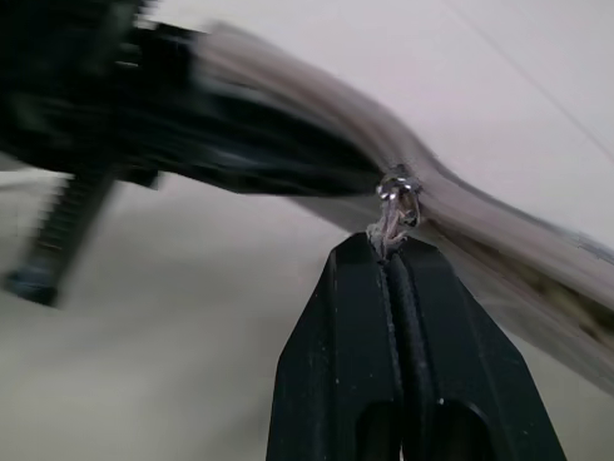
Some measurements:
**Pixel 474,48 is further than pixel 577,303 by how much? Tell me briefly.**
The front-to-back separation from pixel 577,303 back to pixel 474,48 is 12.4 in.

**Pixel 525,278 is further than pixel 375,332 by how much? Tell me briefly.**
The front-to-back separation from pixel 375,332 back to pixel 525,278 is 1.1 in.

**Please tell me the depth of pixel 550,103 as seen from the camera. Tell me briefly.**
The camera is separated from pixel 550,103 by 13.8 in.

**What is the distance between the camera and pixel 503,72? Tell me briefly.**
The distance between the lens and pixel 503,72 is 14.8 in.

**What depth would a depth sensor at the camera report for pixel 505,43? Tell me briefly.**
Along the camera's viewing axis, pixel 505,43 is 16.2 in out.

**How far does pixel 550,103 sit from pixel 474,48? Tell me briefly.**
The real-world distance between pixel 474,48 and pixel 550,103 is approximately 3.5 in.

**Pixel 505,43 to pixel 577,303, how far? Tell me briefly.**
As the crow flies, pixel 505,43 to pixel 577,303 is 15.3 in.

